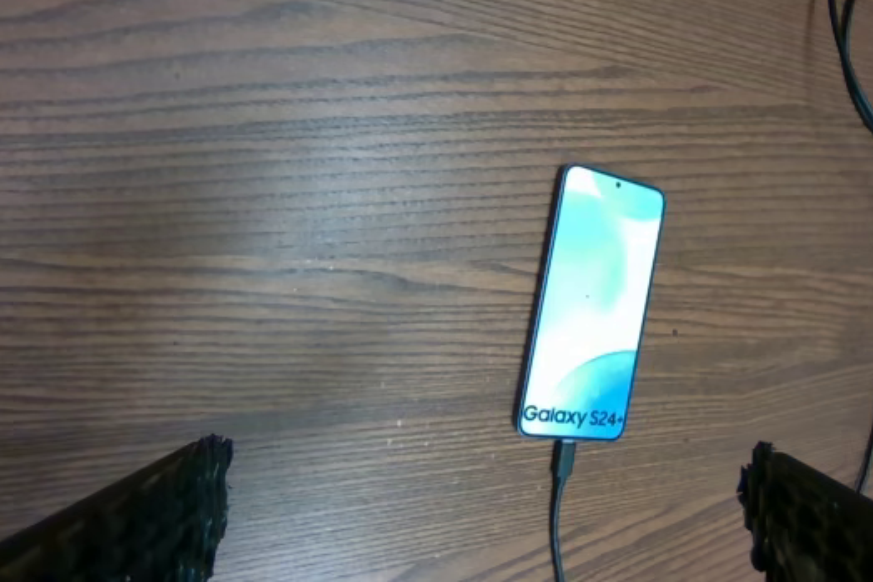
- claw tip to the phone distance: 9.0in
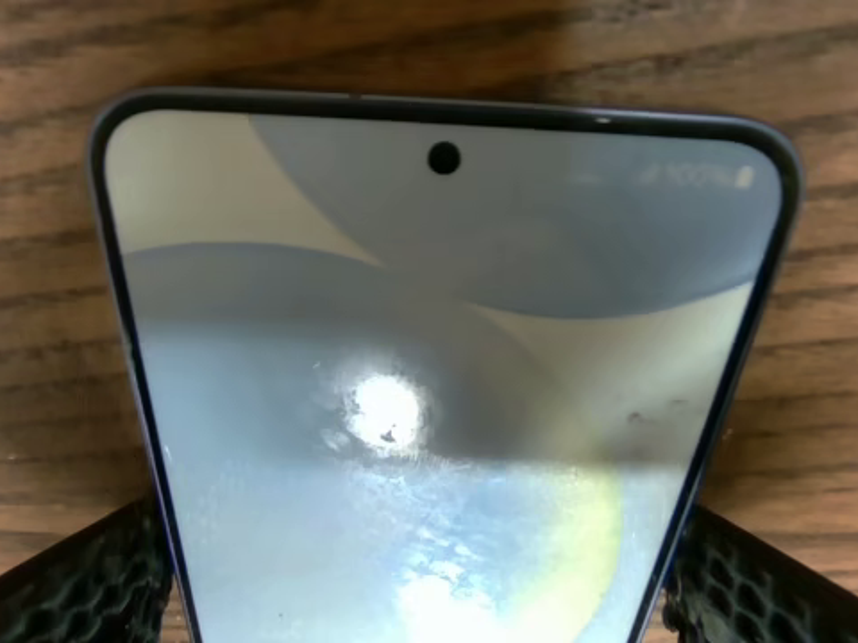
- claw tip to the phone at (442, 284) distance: 1.8in
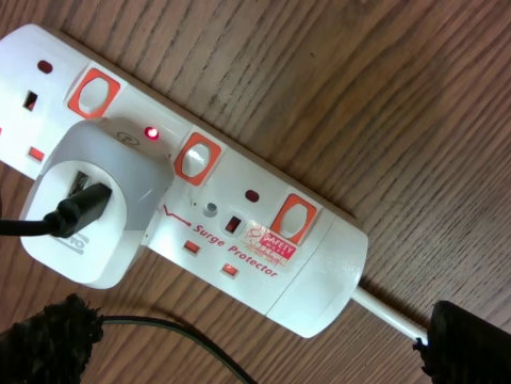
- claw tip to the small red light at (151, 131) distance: 4.0in
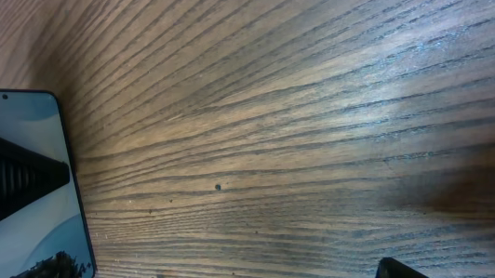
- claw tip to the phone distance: 7.4in
